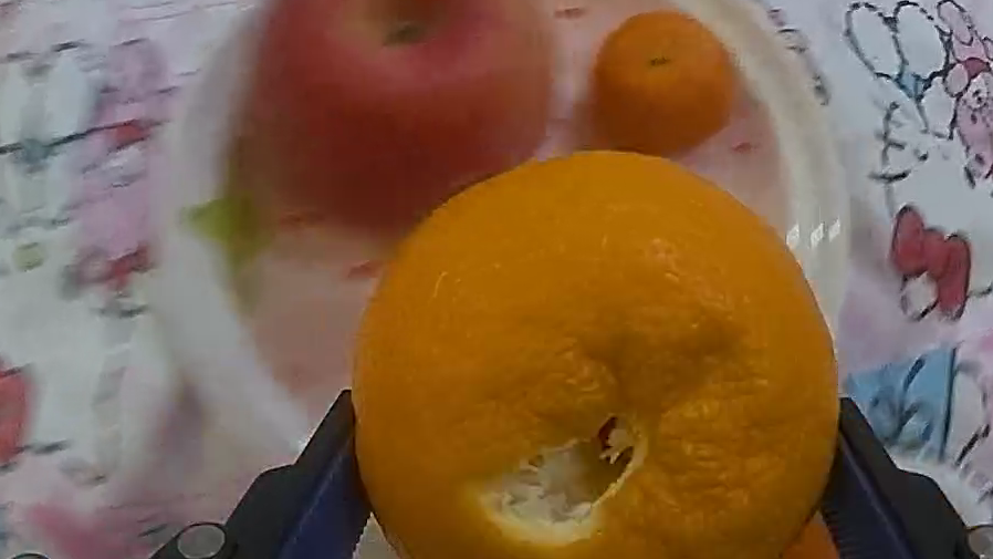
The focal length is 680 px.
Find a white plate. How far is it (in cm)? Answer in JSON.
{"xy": [796, 137], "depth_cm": 21.4}
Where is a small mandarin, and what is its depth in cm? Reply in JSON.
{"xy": [664, 82], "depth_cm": 19.3}
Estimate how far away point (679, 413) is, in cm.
8.7
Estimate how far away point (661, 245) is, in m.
0.09
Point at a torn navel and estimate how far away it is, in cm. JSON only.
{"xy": [568, 479], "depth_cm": 8.7}
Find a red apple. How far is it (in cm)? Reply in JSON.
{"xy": [404, 71], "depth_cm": 14.0}
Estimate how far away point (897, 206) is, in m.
0.23
